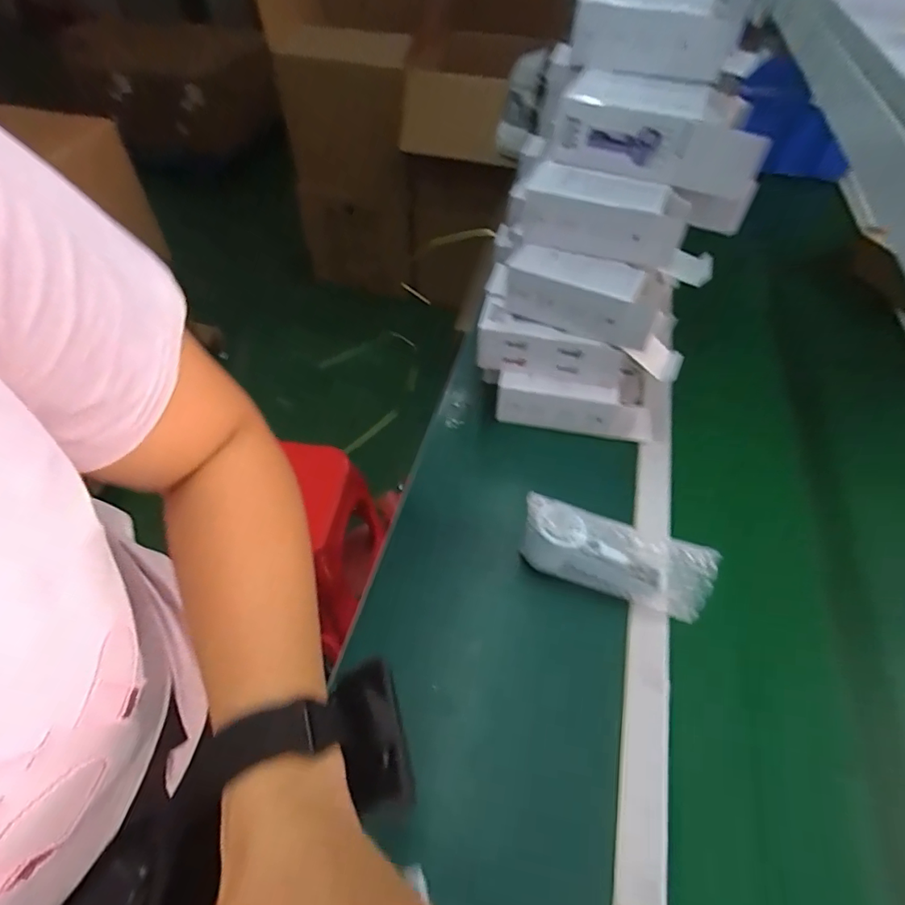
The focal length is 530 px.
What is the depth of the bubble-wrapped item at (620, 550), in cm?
59.1
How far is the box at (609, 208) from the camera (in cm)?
66.7
